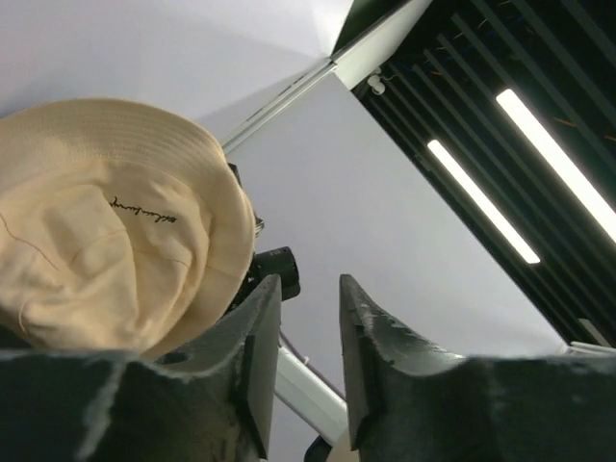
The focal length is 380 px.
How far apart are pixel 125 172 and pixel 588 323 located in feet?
10.81

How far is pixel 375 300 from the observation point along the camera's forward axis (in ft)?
3.08

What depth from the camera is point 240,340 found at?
0.08m

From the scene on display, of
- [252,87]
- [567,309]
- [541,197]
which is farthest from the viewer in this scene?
[567,309]

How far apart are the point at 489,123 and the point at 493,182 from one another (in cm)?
49.7

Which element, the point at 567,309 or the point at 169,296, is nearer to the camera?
the point at 169,296

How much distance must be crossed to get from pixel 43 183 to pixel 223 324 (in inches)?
10.89

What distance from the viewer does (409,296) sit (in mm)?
959

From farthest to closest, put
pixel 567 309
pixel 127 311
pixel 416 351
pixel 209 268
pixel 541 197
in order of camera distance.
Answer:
1. pixel 567 309
2. pixel 541 197
3. pixel 209 268
4. pixel 127 311
5. pixel 416 351

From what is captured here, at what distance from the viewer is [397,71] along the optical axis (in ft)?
7.70

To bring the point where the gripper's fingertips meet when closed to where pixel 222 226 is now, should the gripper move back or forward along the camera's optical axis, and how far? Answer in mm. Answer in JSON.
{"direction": "forward", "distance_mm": 211}

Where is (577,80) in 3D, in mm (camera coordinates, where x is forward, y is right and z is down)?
(1584, 1127, -640)

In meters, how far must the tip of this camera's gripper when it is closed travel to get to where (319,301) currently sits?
0.78

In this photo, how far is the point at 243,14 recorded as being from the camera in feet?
1.57

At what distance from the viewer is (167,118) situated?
0.33m

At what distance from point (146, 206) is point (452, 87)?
216.8 centimetres

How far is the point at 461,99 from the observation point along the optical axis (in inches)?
86.35

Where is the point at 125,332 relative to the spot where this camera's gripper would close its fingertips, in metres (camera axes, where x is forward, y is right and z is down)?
(0.156, -0.152, 0.065)

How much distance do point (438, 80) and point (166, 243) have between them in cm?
228.0

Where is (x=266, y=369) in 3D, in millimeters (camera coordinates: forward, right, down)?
(95, -12, 35)

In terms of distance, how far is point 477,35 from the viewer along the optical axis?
182.1 centimetres

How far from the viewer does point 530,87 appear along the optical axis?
5.950 feet

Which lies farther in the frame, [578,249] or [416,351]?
[578,249]

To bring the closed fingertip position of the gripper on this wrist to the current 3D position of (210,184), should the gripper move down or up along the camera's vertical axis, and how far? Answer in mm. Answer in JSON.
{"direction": "up", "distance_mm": 62}

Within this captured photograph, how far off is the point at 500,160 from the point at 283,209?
73.18 inches

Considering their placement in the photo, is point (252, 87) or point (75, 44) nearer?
point (75, 44)

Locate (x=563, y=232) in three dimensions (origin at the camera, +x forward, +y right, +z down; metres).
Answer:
(2.292, 1.538, 0.014)
